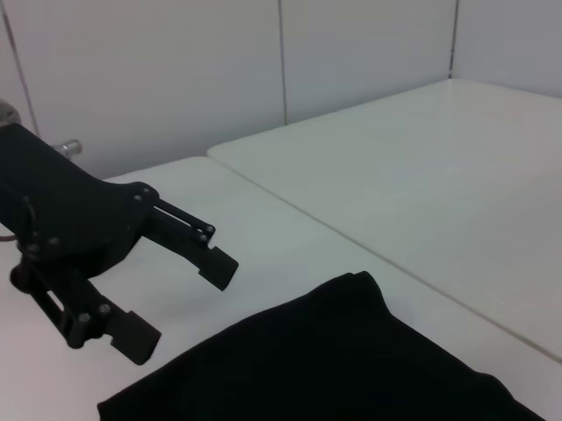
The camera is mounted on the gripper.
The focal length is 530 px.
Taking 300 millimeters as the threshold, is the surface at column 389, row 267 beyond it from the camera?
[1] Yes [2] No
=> [1]
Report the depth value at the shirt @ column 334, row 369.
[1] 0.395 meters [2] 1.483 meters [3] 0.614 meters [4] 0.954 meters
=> [1]
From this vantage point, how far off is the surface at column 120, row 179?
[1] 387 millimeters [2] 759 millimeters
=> [2]
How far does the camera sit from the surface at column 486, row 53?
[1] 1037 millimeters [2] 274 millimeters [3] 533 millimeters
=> [1]
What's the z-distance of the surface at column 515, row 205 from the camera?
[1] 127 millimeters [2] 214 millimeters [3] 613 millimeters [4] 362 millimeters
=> [3]
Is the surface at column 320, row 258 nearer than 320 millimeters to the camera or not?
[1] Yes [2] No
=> [2]
